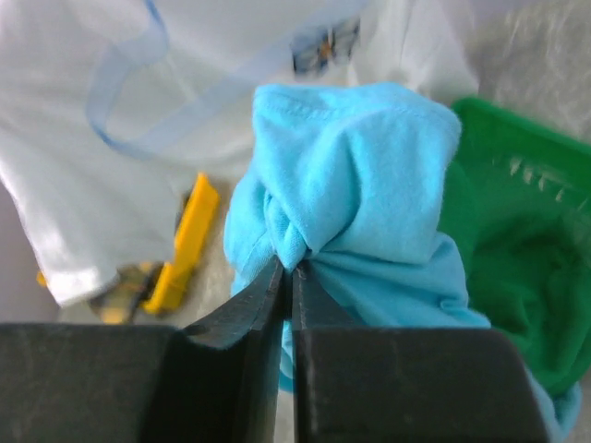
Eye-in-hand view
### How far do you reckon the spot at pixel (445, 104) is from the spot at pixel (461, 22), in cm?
10.4cm

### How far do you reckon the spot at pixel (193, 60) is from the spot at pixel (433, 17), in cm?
24.4cm

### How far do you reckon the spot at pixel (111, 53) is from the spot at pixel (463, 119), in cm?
40.3cm

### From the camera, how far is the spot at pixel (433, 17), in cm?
36.7cm

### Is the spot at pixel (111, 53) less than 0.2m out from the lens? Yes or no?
no

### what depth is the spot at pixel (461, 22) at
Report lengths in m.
0.450m

